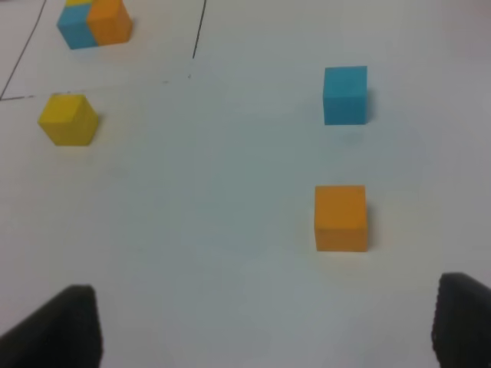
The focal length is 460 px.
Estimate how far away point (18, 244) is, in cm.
44.4
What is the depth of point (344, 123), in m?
0.46
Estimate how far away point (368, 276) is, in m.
0.37
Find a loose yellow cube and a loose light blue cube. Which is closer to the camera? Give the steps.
Loose yellow cube: pixel (68, 119), depth ≈ 48.7 cm
Loose light blue cube: pixel (345, 94), depth ≈ 43.4 cm
Compare the depths: 43.4 < 48.7
Answer: loose light blue cube
